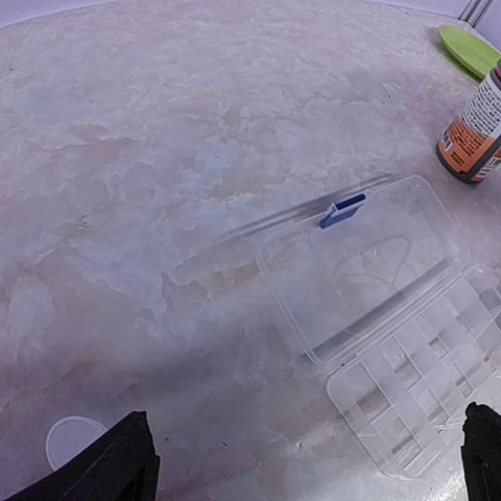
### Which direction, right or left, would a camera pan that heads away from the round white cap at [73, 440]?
right

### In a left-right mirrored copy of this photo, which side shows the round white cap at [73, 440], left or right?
right

